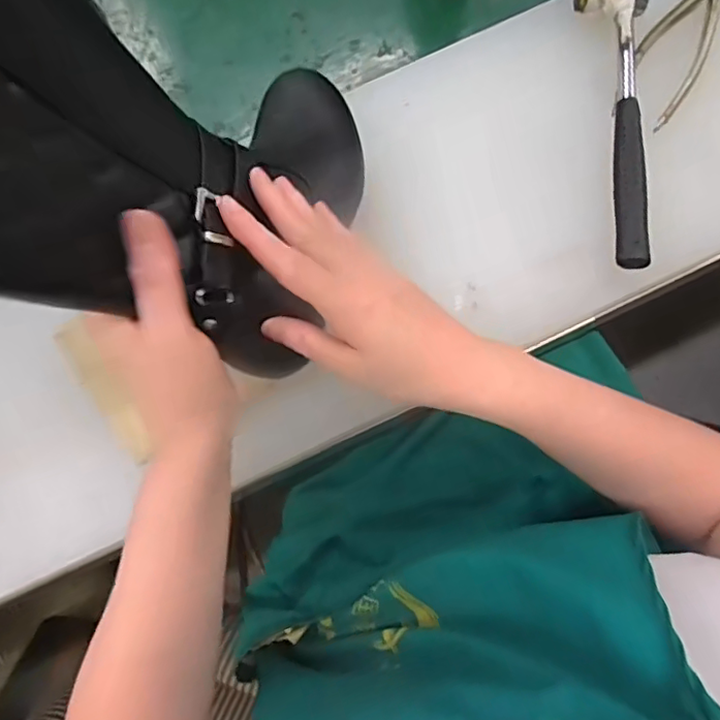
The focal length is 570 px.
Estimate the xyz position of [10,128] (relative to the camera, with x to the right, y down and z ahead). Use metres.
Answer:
(-0.126, -0.084, 0.221)

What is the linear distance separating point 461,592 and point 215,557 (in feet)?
0.498

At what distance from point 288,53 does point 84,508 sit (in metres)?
0.425

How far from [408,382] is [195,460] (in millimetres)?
120

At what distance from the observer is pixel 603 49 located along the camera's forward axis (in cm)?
43.1

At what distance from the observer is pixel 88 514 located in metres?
0.463

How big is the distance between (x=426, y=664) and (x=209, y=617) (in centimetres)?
12.9

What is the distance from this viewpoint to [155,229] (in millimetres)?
266

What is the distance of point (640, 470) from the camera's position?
13.43 inches

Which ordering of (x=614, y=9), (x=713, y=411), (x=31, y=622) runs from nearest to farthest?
1. (x=614, y=9)
2. (x=31, y=622)
3. (x=713, y=411)

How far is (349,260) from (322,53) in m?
0.305

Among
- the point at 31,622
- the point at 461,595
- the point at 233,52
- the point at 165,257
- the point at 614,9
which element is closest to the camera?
the point at 165,257

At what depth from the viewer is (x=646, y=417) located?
350 millimetres

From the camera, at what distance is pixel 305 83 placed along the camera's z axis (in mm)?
420

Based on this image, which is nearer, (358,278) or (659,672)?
(659,672)

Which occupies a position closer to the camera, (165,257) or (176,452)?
(165,257)

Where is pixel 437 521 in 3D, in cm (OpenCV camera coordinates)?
(6.8, 14.0, 49.1)

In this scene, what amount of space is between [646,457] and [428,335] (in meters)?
0.159

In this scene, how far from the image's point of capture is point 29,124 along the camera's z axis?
22.7 centimetres

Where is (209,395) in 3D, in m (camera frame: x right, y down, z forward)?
(-0.077, 0.018, 0.302)

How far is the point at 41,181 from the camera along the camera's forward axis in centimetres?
23.6

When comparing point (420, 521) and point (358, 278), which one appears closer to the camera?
point (358, 278)

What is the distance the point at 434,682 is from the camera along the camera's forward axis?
10.58 inches
